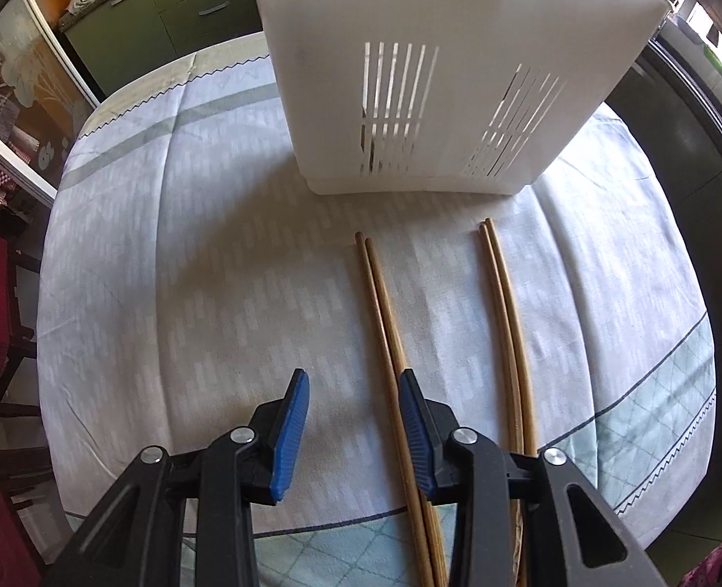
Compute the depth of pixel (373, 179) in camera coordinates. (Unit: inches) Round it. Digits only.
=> 6
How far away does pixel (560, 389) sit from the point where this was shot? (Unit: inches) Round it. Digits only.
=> 5
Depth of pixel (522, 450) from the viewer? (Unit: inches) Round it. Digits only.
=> 5
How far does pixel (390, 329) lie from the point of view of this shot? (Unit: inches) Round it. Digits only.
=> 6
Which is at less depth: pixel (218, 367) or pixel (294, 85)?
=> pixel (294, 85)
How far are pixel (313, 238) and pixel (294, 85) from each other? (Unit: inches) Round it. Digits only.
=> 3
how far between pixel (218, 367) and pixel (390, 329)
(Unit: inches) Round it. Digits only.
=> 3
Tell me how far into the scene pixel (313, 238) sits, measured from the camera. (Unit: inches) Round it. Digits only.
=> 6
